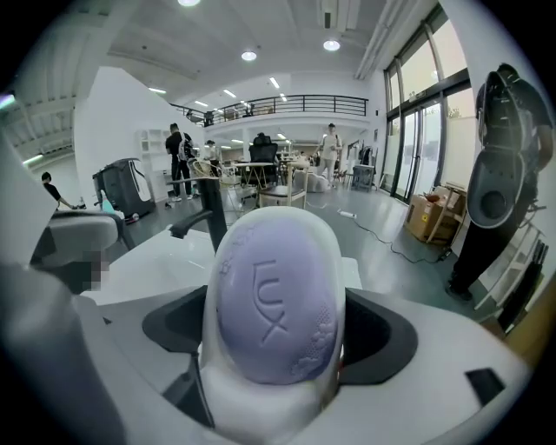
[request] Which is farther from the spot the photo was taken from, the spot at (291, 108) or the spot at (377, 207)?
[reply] the spot at (291, 108)
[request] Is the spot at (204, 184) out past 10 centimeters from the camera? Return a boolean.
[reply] true
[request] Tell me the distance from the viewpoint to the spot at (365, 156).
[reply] 370 centimeters
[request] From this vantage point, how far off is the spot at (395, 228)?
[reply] 139 centimeters
